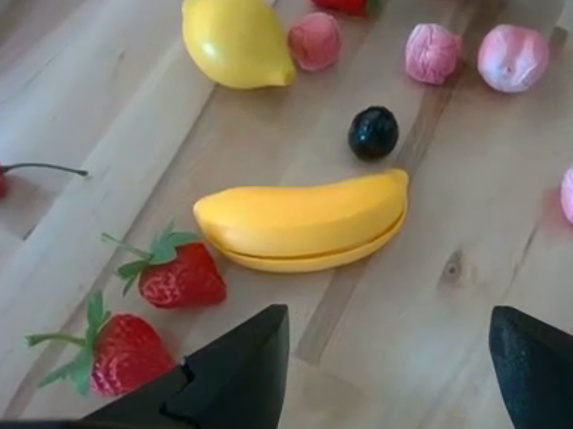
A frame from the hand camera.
What's the straight-line gap from fingertip to the dark berry at (375, 128)? Reply in plain English.
Answer:
Straight-line range from the fingertips to the dark berry at (375, 128): 12.7 cm.
does the gripper need to shift left to line up with the lemon at (233, 28)
Answer:
Yes
how much to nudge the hand left or right for the banana at (288, 230)
Use a full sentence.
Answer:
To line the gripper up with the banana at (288, 230), it needs to move 3.4 cm left.
